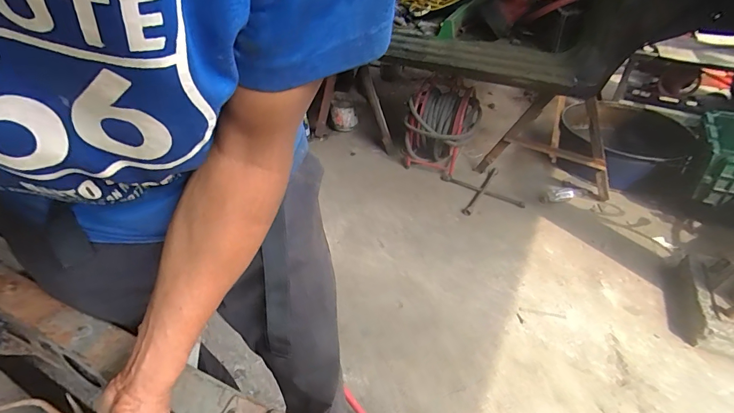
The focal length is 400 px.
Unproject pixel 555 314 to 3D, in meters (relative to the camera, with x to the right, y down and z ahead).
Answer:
(0.591, 0.340, 1.263)

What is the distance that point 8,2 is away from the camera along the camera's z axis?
0.166 metres

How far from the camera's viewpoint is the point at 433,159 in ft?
6.015

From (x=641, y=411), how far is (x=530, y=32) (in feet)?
3.904

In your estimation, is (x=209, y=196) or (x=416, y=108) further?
(x=416, y=108)

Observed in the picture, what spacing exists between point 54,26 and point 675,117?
2.281 metres

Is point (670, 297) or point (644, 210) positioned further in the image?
point (644, 210)

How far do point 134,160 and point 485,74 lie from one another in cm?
134.2

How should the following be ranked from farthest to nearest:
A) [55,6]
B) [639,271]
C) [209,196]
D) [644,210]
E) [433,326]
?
[644,210], [639,271], [433,326], [209,196], [55,6]

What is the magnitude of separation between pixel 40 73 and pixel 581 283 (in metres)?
1.481

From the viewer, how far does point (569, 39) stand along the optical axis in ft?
4.012

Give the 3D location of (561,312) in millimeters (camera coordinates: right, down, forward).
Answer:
(612, 333, 1264)

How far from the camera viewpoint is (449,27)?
1.447m

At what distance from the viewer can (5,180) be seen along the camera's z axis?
27.4 centimetres

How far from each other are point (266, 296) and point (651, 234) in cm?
157.8

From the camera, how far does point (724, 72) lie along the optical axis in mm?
1942

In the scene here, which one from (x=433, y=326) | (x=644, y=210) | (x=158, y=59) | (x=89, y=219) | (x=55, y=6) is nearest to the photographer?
(x=55, y=6)

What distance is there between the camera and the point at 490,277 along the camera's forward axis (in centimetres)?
137.7

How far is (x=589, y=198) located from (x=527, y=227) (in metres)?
0.379

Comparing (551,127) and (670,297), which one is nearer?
(670,297)

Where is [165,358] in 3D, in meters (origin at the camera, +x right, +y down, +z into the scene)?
(-0.181, 0.136, 0.361)

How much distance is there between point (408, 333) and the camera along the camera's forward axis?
1186 mm

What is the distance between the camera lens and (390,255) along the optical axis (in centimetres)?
142.3
